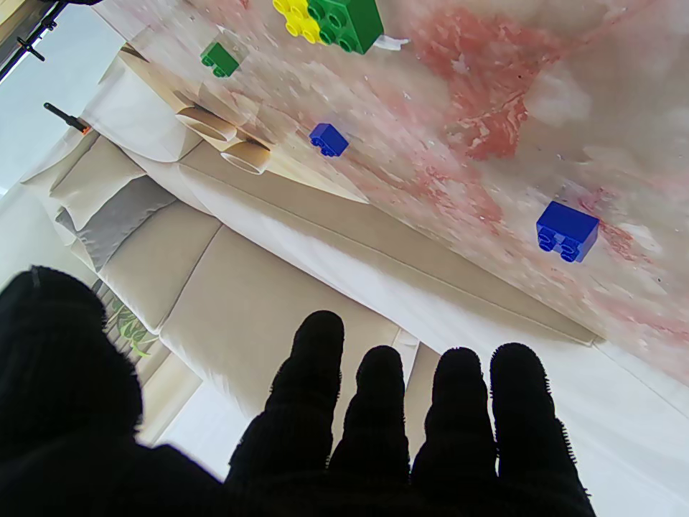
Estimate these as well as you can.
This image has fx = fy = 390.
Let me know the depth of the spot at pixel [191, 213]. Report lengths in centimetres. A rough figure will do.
73
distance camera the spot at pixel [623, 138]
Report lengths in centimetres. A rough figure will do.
18
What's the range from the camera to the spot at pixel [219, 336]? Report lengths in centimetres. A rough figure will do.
63
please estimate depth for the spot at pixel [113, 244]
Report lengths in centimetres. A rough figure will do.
75
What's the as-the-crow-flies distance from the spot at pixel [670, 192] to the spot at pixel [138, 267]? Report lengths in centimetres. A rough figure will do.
76
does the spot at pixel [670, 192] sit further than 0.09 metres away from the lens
Yes
